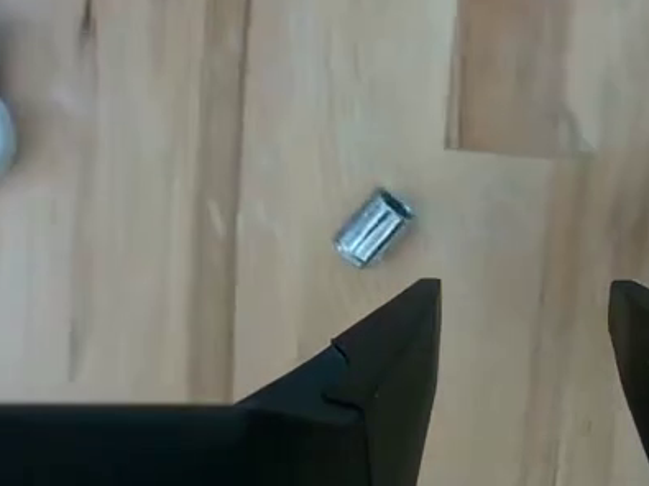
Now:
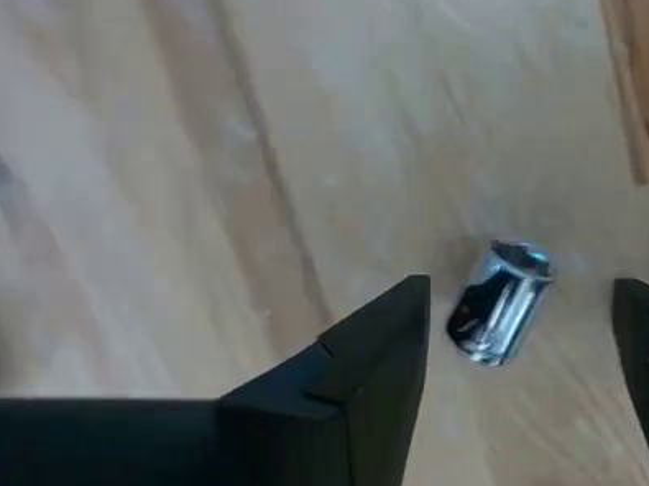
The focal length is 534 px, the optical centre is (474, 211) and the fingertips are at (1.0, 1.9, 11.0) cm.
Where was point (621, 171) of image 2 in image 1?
[438, 135]
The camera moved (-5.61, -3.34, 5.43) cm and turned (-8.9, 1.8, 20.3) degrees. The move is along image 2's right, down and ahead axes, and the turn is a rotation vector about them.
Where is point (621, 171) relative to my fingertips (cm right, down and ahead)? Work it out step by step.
Match in image 1: (438, 135)
Lens distortion: small
With the camera's turn undone = (438, 135) rotated by (8.9, -1.8, -20.3) degrees = (380, 70)
Disparity in x = 380 − 621 = -241 px
Pixels from centre = 380 − 474 = -94 px
Depth = (focal length × move right − pixels from centre × move ahead) / disparity = (534 × (-5.61) − (-94) × 5.43) / (-241) = (-2995.74 − (-510.42)) / (-241) = -2485.32 / (-241) = 10.3 cm
Right of the camera = (x − centre x) × depth / focal length = (621 − 474) × 10.3 / 534 = 2.8 cm
Down from the camera = (y − centre y) × depth / focal length = (171 − 211) × 10.3 / 534 = -0.8 cm
From the fingertips = (right, down, depth) − fingertips = (2.8, -0.8, 10.3) − (1.0, 1.9, 11.0) = (1.8, -2.7, -0.7) cm
Between the fingers? no
